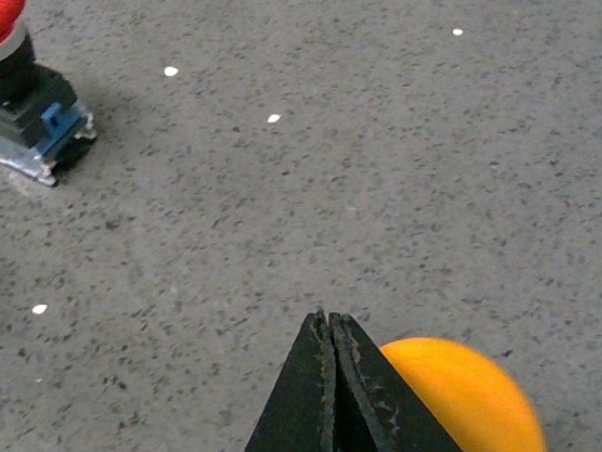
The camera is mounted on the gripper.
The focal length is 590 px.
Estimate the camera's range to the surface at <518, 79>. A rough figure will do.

Roughly 26 cm

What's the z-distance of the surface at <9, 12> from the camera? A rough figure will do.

Roughly 17 cm

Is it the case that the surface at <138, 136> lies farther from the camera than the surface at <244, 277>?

Yes

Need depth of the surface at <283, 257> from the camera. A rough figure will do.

Roughly 21 cm

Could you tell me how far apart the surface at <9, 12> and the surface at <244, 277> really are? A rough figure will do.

Roughly 11 cm

